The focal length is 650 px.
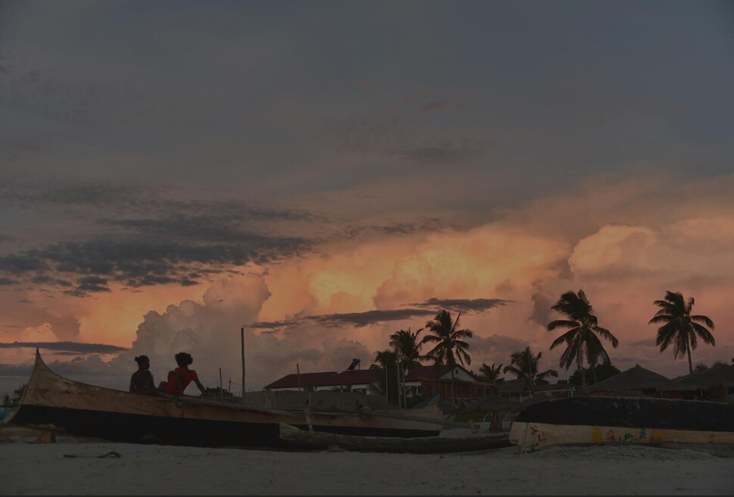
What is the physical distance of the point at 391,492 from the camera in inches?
270

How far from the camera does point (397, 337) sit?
6469cm

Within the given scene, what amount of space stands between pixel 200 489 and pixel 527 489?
350cm

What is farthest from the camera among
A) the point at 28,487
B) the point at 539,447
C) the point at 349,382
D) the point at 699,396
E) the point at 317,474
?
the point at 349,382

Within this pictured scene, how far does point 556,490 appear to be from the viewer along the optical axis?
6801mm

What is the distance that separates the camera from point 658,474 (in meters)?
7.89

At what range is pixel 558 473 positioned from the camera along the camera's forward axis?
8.19m

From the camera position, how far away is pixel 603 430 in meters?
12.7

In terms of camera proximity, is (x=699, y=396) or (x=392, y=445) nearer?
(x=392, y=445)

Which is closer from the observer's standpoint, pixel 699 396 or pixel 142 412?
pixel 142 412

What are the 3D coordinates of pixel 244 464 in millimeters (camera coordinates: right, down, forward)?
(-1726, 3045, 9141)

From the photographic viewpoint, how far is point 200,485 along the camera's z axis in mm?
7238

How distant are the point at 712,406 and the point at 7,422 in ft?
46.3

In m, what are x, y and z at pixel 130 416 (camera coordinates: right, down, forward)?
(-4.66, 3.31, 12.76)

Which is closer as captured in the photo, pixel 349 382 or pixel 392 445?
pixel 392 445

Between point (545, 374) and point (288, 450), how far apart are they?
6364cm

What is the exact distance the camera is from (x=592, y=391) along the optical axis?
36625mm

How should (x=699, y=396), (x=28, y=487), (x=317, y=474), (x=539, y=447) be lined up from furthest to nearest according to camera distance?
(x=699, y=396) > (x=539, y=447) > (x=317, y=474) > (x=28, y=487)

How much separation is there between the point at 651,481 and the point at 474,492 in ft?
7.10

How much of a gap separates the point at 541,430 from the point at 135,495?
8623 millimetres

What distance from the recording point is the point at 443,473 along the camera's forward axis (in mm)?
8570

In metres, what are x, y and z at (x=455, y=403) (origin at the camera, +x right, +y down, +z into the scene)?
(8.32, 14.51, 60.56)

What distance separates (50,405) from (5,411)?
23.8 ft
